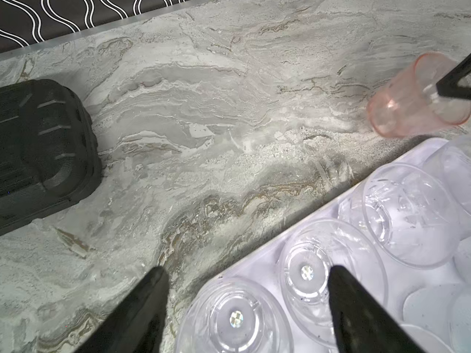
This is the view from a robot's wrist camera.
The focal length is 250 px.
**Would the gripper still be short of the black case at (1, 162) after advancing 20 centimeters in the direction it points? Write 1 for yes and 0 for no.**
0

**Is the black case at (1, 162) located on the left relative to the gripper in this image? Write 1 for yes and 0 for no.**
1

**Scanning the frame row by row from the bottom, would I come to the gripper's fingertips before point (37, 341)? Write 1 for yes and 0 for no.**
0

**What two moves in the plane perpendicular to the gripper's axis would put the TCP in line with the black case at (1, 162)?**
left by 24.5 centimeters, then down by 4.1 centimeters

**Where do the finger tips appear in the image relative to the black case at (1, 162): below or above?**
below

